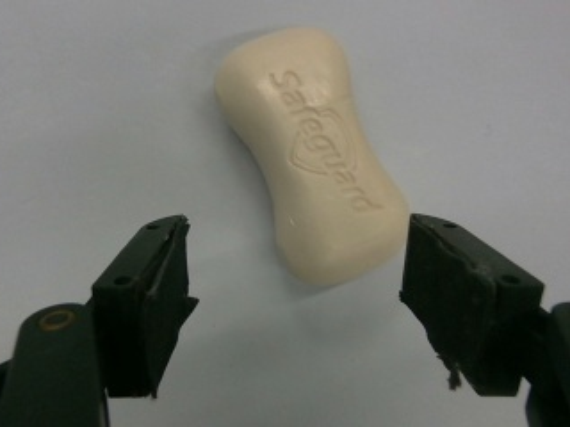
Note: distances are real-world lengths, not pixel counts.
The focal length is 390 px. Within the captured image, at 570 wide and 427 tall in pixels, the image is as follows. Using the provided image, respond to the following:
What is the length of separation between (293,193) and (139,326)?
7.7cm

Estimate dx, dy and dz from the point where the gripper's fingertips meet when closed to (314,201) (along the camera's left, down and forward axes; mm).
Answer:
(-6, -11, 18)

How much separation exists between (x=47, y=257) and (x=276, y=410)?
0.107 meters

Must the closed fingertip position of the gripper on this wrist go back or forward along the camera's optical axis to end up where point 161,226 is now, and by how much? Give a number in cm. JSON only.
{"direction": "back", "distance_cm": 2.2}

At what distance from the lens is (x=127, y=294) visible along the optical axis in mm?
66

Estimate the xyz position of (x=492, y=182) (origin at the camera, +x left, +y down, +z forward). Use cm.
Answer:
(-9.4, -1.4, 17.9)

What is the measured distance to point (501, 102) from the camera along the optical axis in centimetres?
18.2

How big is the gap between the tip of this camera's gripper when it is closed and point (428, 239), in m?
0.037

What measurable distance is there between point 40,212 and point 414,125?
0.516ft

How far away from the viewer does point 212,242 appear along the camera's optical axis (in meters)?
0.152

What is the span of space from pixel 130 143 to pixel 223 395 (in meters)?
0.106

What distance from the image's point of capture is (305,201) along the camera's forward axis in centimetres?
13.2

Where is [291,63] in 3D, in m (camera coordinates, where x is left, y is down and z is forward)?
(-0.002, -0.053, 0.135)

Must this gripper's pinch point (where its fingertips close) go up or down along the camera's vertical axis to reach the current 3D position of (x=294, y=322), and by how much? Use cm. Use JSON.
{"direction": "down", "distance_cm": 3.7}

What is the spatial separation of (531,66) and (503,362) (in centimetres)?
16.7

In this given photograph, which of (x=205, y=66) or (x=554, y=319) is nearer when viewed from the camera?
(x=554, y=319)

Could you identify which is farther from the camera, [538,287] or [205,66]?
[205,66]

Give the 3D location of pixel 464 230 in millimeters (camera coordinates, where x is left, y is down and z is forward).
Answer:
(-41, 4, 92)

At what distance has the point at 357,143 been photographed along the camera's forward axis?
139 mm

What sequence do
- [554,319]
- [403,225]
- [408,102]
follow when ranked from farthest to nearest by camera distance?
1. [408,102]
2. [403,225]
3. [554,319]

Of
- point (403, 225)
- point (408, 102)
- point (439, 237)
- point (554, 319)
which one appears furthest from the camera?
point (408, 102)

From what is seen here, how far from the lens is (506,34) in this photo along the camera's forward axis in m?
0.185

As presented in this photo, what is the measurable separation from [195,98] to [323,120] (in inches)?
2.17

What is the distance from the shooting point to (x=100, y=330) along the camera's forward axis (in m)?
0.067

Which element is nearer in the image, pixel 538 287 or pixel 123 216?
pixel 538 287

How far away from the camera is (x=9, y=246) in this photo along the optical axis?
0.452 ft

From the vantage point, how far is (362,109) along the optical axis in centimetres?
16.9
